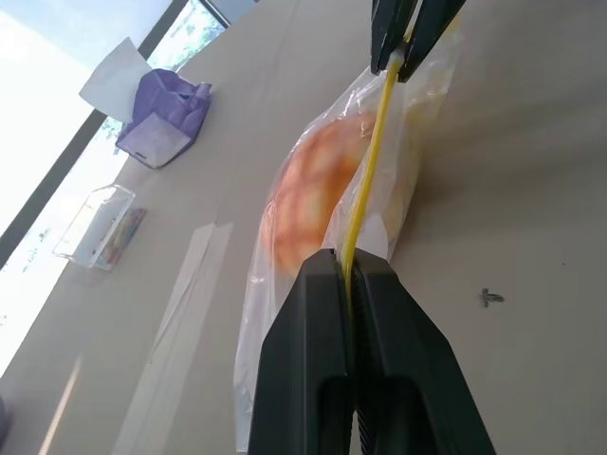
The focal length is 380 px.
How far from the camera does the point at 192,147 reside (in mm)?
475

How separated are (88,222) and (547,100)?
0.509m

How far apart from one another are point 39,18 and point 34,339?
0.737 m

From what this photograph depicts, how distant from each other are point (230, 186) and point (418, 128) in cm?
19.4

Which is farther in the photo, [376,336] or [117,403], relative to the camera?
[117,403]

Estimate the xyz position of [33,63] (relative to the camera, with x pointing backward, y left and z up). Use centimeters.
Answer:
(-79.3, 58.2, 36.5)

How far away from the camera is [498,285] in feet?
0.424

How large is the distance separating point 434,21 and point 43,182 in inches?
34.49

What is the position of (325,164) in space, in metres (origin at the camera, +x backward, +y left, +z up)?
(-0.178, -0.011, 0.032)

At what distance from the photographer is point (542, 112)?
152 millimetres

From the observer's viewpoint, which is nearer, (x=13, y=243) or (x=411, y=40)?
(x=411, y=40)

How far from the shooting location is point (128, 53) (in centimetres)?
50.3

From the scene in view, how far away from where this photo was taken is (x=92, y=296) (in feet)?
1.434

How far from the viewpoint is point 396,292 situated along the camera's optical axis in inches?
2.86

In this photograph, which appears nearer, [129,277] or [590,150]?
[590,150]

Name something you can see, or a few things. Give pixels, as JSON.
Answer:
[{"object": "clear plastic bag", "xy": [417, 162]}]

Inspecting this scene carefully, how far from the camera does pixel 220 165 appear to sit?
1.248ft

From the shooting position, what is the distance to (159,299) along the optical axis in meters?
0.316
